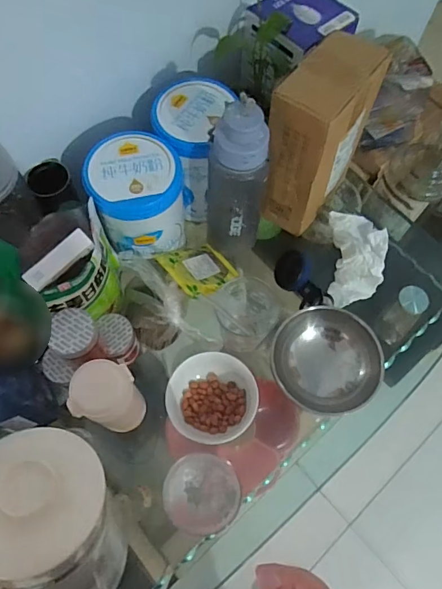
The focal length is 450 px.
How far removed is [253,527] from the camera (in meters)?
1.00

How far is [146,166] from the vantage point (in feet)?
1.94

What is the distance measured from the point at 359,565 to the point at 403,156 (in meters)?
0.94

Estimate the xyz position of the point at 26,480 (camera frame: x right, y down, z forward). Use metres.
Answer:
(-0.160, 0.153, 0.371)

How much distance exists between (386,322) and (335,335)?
9.33 inches

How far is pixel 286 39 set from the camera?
675mm

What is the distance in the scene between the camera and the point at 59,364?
595 millimetres

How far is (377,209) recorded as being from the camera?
1.00 m

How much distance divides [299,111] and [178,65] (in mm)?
246

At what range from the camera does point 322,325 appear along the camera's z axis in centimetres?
64.1

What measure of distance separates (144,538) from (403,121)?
98.4 centimetres

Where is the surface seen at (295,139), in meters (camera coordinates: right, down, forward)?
(0.098, -0.205, 0.596)

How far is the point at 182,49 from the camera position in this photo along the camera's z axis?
0.68 metres

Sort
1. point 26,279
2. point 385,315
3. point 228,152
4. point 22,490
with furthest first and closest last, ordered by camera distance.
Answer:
point 385,315 > point 228,152 > point 26,279 > point 22,490

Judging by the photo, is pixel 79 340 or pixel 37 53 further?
pixel 37 53

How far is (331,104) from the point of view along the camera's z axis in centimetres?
54.8

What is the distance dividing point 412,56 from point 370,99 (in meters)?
0.43

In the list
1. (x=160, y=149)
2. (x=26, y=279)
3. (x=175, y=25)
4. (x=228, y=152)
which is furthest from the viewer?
(x=175, y=25)

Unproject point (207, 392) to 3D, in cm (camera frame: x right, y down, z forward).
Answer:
(-2.0, 14.2, 65.0)

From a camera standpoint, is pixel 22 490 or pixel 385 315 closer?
pixel 22 490

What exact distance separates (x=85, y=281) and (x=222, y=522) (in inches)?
12.35

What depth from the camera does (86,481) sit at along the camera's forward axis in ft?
1.28

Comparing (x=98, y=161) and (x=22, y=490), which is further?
(x=98, y=161)
